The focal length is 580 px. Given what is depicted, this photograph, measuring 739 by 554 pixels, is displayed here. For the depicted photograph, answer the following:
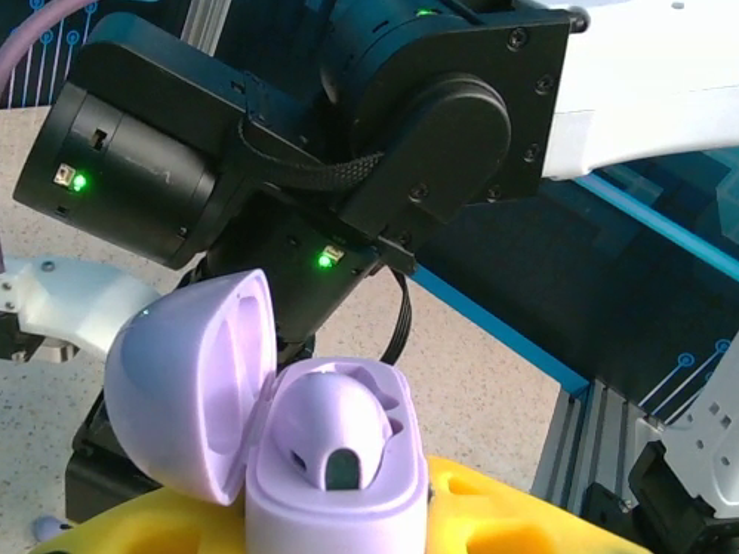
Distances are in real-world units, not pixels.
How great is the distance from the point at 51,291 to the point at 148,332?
19.7 cm

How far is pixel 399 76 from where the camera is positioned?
16.4 centimetres

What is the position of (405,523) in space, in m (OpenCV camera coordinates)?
(0.003, 0.024, 0.057)

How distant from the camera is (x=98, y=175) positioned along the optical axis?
0.549 ft

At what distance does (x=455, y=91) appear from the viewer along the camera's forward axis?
160 mm

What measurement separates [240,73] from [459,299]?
24.61 inches

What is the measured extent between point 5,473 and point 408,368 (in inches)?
14.79

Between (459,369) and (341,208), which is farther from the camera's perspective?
(459,369)

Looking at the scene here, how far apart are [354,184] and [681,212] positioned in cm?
61.4

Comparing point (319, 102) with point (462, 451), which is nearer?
point (319, 102)

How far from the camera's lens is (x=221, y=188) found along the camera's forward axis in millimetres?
183

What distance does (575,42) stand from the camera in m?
0.174

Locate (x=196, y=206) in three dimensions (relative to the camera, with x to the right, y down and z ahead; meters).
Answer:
(-0.055, -0.022, 0.181)

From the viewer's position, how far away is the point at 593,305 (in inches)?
29.32

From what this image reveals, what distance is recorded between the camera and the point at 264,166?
177mm

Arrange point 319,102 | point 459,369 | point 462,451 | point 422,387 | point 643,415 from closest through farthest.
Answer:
1. point 319,102
2. point 462,451
3. point 422,387
4. point 459,369
5. point 643,415

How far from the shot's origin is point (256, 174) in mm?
179

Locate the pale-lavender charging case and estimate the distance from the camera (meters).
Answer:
(336, 535), 0.055 meters
